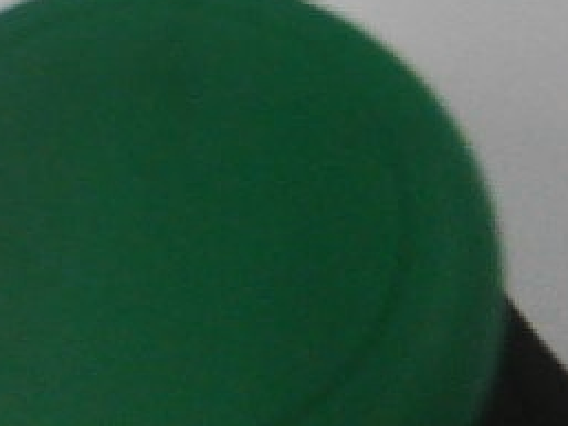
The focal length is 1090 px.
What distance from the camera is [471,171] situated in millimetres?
76

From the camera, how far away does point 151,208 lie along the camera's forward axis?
0.228ft

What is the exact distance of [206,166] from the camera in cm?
7.2

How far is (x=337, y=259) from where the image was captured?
69mm

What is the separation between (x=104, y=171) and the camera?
7.1 cm

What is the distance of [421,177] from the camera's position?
73 millimetres

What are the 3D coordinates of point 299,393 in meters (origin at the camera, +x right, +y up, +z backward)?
(0.001, -0.010, -0.065)

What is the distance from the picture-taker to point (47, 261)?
0.067 meters

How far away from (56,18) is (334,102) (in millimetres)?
21

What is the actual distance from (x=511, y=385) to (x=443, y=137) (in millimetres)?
24

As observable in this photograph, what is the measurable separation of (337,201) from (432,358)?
1.1cm

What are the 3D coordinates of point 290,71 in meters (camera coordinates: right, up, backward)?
(0.001, 0.010, -0.075)

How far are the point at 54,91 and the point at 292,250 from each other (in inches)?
0.78

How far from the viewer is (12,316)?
6.6 centimetres

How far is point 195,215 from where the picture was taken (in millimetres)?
70

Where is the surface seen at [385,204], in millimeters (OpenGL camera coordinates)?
(6, 1, -71)
